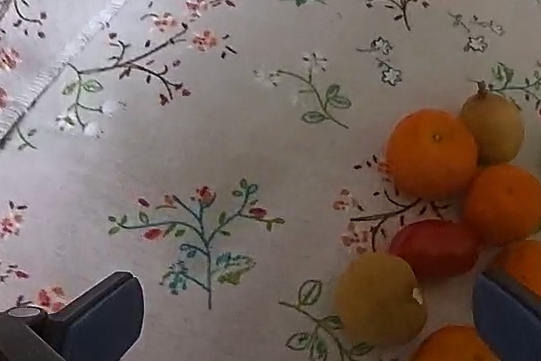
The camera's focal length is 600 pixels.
> In terms of the image's left and right, which way does the red cherry tomato at 441,248 go to reach the floral cloth at 170,86?
Left
> Quick one: the orange fruit at 432,150 narrower than 0.056 meters?
Yes
> Should the red cherry tomato at 441,248 go down or up in the frame in order to reach the orange fruit at 432,150?
Up
> Using the floral cloth at 170,86 as the anchor, say whether the orange fruit at 432,150 is right or left of it in the image.
Right
> Compared to the red cherry tomato at 441,248, which way vertically is the floral cloth at 170,86 in the image, down or up?
Up
